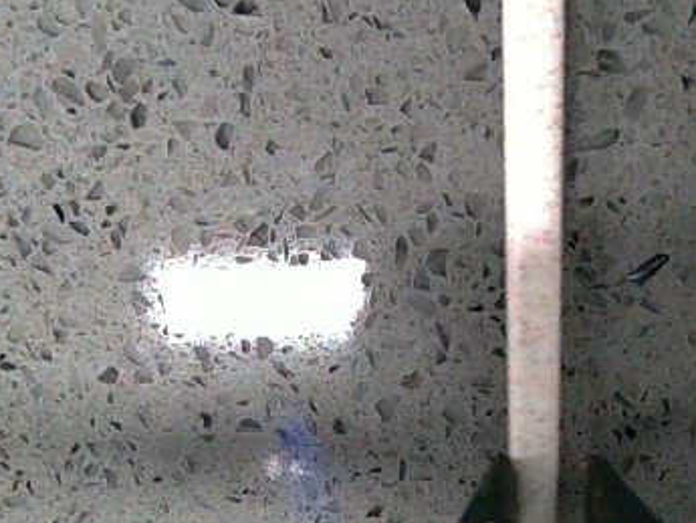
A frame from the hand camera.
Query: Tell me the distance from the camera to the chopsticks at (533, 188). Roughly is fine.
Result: 4in
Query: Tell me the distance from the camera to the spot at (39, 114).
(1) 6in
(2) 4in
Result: (2)
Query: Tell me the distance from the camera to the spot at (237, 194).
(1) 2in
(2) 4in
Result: (2)
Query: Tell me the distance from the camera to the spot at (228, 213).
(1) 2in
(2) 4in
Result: (2)
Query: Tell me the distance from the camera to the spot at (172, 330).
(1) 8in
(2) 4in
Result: (2)
